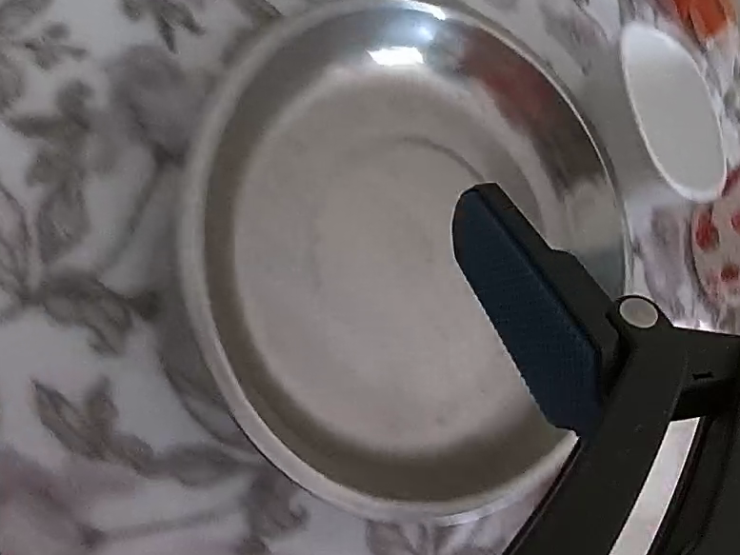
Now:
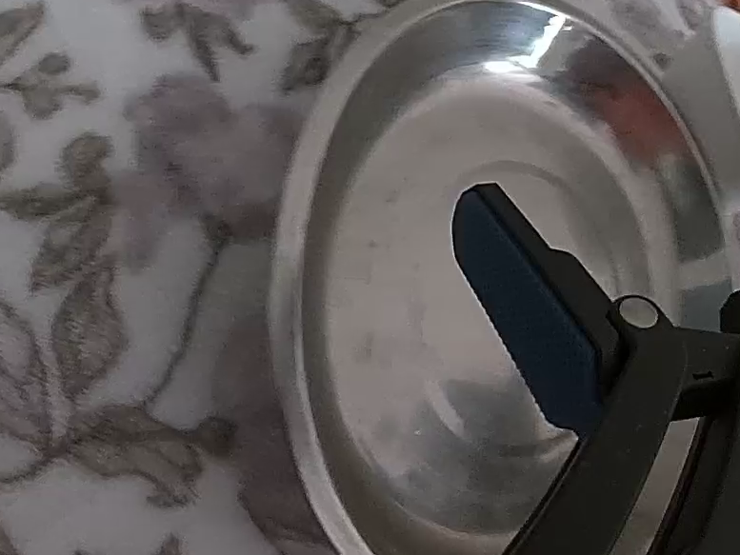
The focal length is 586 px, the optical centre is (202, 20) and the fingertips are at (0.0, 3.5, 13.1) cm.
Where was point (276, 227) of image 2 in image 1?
[185, 176]
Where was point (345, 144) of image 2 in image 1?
[250, 113]
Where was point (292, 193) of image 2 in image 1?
[197, 153]
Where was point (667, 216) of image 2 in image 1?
[566, 203]
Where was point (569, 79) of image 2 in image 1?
[476, 76]
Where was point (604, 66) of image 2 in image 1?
[508, 68]
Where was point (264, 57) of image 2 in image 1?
[211, 37]
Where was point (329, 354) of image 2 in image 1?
[234, 263]
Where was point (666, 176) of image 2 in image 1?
[564, 167]
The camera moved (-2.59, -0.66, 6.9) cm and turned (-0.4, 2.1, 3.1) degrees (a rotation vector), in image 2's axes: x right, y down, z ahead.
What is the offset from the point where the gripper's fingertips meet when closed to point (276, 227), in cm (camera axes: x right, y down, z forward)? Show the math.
In image 1: (185, 176)
Lens distortion: small
Without the rotation = (185, 176) rotated by (0.4, -2.1, -3.1) degrees = (172, 173)
Parallax in x = 172 - 276 = -104 px
Pixels from centre = 172 - 202 = -30 px
Depth = (focal length * move right - pixels from centre * move ahead) / parallax = (586 * (-2.59) - (-30) * 6.9) / (-104) = (-1517.74 - (-207)) / (-104) = -1310.74 / (-104) = 12.6 cm
Right of the camera ~ 1.7 cm
Down from the camera ~ 4.7 cm
From the fingertips = (right, down, depth) - fingertips = (1.7, 4.7, 12.6) - (0.0, 3.5, 13.1) = (1.7, 1.2, -0.5) cm
Would the fingertips close on that exact spot? maybe
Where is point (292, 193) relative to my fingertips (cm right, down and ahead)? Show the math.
In image 1: (197, 153)
Lens distortion: small
Without the rotation = (197, 153) rotated by (0.4, -2.1, -3.1) degrees = (183, 149)
Parallax in x = 183 - 292 = -109 px
Pixels from centre = 183 - 202 = -19 px
Depth = (focal length * move right - pixels from centre * move ahead) / parallax = (586 * (-2.59) - (-19) * 6.9) / (-109) = (-1517.74 - (-131.1)) / (-109) = -1386.64 / (-109) = 12.7 cm
Right of the camera ~ 2.1 cm
Down from the camera ~ 3.9 cm
From the fingertips = (right, down, depth) - fingertips = (2.1, 3.9, 12.7) - (0.0, 3.5, 13.1) = (2.1, 0.4, -0.4) cm
Would the fingertips close on that exact spot? maybe
